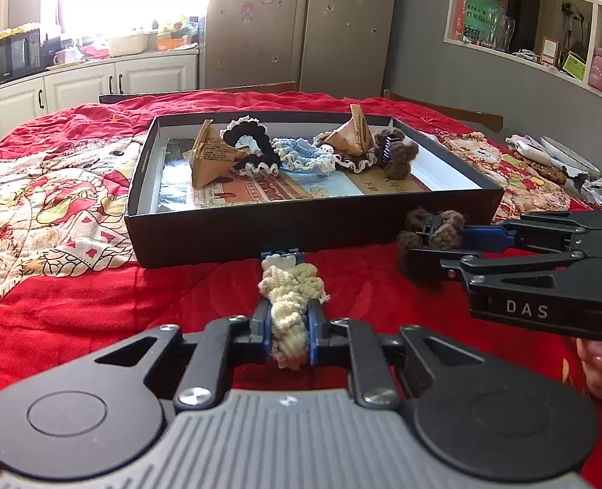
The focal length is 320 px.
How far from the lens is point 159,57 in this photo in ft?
4.375

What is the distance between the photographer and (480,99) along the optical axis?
3.370 feet

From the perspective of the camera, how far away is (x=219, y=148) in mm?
256

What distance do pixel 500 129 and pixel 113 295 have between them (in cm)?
112.7

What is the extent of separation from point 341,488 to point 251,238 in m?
0.169

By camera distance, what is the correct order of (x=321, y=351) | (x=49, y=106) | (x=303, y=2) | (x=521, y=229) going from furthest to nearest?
(x=49, y=106)
(x=303, y=2)
(x=521, y=229)
(x=321, y=351)

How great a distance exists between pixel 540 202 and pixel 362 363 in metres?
0.433

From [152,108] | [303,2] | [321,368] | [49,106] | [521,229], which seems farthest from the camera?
[49,106]

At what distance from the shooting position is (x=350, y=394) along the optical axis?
0.064 m

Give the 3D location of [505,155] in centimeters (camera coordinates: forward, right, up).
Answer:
(47.8, 37.8, 15.8)

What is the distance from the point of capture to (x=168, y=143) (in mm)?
326

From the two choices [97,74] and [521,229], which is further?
[97,74]

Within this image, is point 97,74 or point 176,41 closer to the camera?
point 97,74

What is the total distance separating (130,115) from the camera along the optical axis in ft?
1.369

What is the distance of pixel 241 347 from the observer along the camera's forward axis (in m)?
0.096

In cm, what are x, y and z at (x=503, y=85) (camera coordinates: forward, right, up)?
(90.1, 77.2, 58.6)

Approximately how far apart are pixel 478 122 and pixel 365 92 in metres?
0.780

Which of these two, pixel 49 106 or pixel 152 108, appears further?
pixel 49 106

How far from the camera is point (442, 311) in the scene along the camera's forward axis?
0.188m

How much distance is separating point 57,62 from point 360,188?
194.3cm

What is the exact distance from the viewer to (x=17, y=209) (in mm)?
211

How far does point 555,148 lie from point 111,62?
1926 millimetres

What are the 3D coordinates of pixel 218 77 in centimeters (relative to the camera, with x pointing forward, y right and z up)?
(121.7, -35.8, 73.1)
